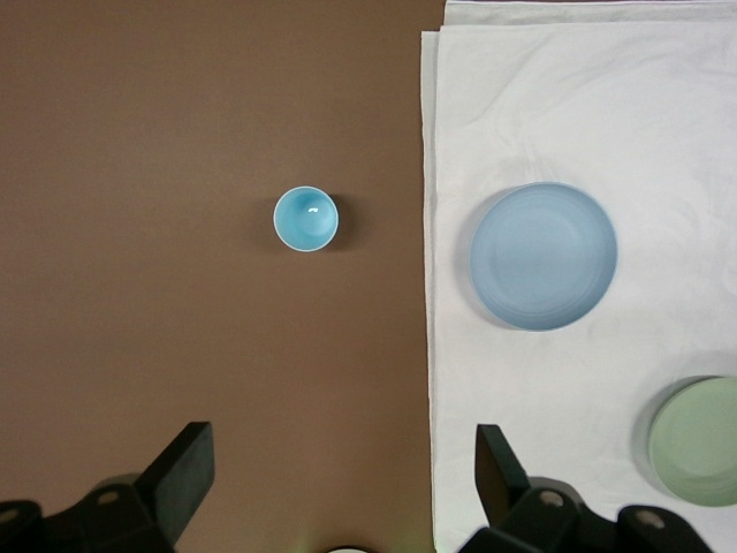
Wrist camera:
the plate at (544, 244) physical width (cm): 19.7
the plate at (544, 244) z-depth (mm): 604
